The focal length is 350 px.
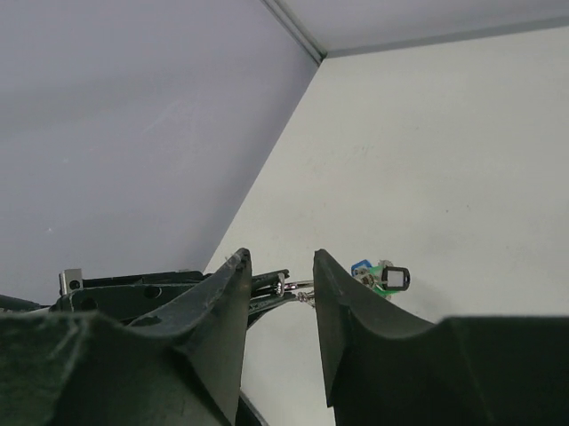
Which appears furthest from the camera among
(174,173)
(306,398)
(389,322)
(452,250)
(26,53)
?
(174,173)

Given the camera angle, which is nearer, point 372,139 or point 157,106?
point 372,139

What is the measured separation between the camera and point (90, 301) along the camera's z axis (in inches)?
7.36

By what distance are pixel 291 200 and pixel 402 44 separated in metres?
0.388

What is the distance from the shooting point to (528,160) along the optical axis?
433mm

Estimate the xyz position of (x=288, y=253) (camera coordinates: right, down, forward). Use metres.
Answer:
(0.005, 0.070, 0.645)

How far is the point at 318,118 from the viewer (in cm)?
76.9

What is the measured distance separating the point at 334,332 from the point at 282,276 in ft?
0.426

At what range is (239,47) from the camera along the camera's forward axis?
78.5 centimetres

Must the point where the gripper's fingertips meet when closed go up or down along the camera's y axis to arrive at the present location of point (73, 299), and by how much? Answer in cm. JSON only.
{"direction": "down", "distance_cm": 2.7}

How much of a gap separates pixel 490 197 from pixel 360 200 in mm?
198

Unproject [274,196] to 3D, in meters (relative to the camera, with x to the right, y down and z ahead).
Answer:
(-0.025, -0.041, 0.750)

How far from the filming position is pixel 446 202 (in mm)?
482

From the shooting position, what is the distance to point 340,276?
10.8 cm

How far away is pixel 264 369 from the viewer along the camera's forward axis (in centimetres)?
56.4

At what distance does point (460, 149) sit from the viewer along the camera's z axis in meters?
0.503

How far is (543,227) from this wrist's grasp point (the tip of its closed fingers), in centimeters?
38.2

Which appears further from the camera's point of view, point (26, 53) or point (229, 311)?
point (26, 53)

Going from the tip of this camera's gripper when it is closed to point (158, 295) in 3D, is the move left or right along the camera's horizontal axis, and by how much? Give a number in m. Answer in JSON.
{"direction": "left", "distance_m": 0.073}

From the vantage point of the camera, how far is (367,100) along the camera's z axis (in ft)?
2.252

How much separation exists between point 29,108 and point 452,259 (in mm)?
710

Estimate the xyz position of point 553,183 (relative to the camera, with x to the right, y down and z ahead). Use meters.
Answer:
(0.316, -0.038, 0.404)

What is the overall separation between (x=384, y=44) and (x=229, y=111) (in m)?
0.371

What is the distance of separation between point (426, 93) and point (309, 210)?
11.38 inches

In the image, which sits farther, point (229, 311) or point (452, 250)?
point (452, 250)

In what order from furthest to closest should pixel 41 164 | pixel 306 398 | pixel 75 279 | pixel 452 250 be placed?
pixel 41 164 > pixel 306 398 > pixel 452 250 > pixel 75 279

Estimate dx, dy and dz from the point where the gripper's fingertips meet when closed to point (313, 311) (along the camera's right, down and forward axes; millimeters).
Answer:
(46, 135, 404)
